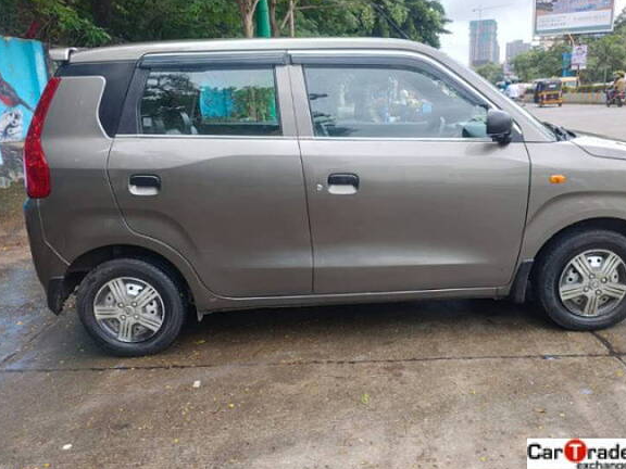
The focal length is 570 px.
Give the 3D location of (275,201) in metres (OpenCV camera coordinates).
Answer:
(-0.23, -0.20, 3.45)

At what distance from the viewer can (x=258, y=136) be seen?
137 inches

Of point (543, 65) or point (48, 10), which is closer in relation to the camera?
point (48, 10)

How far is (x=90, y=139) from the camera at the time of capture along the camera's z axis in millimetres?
3430

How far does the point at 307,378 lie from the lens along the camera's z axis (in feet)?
11.1

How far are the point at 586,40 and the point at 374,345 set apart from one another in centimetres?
7060

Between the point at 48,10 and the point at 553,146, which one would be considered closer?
the point at 553,146

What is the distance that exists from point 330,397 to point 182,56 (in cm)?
222

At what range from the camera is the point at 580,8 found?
165ft

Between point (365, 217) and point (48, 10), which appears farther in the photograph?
point (48, 10)

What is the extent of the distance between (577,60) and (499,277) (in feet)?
168

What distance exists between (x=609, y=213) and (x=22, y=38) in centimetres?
1045

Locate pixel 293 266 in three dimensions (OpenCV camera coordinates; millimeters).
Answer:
(-119, 202, 3574)

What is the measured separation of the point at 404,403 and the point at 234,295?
4.15ft

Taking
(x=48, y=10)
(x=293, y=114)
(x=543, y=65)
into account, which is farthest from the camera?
(x=543, y=65)

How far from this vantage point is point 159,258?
12.0 feet

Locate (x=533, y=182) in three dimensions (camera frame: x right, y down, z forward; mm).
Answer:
(1355, -318, 3493)

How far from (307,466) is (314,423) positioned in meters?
0.34

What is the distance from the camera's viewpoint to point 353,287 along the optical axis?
11.9 ft

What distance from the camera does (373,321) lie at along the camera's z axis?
163 inches

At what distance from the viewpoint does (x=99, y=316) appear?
3.64 meters

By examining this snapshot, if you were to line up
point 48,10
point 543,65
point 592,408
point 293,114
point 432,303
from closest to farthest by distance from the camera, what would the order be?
1. point 592,408
2. point 293,114
3. point 432,303
4. point 48,10
5. point 543,65

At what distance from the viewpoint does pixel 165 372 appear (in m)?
3.52
